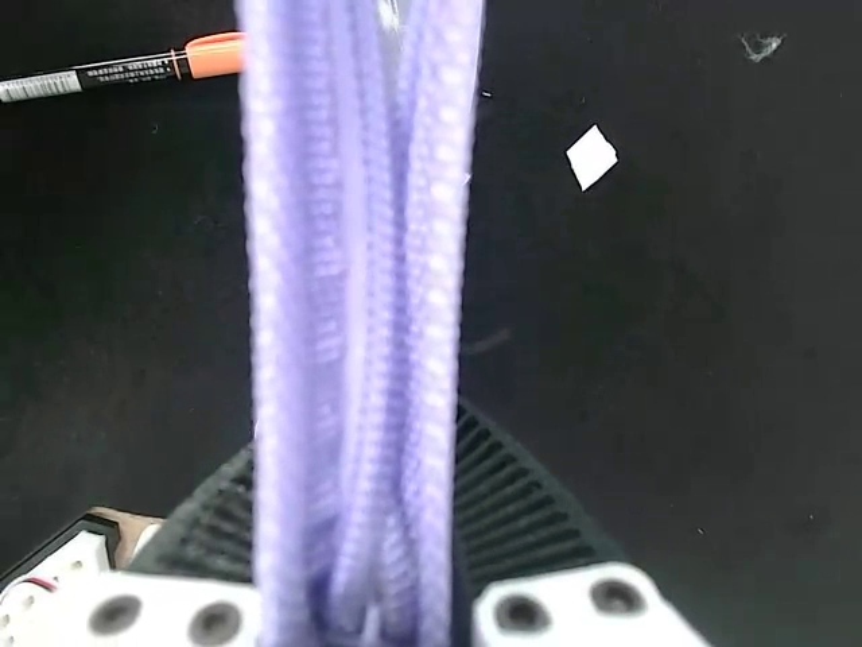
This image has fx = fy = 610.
Query: What's the actual width across the small white scrap?
Result: I'd put it at 2.2 cm.
Query: Which has the lower depth value, the orange marker or the small white scrap?
Result: The orange marker is closest.
Query: Say how far the orange marker seen at column 136, row 65 is from the small white scrap seen at column 591, row 154.
Result: Around 20.4 cm.
